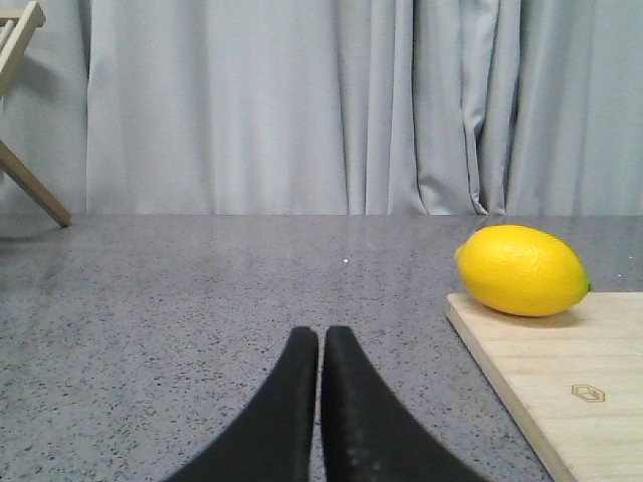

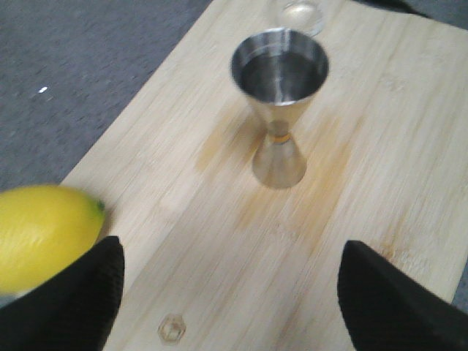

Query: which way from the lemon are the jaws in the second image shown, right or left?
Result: right
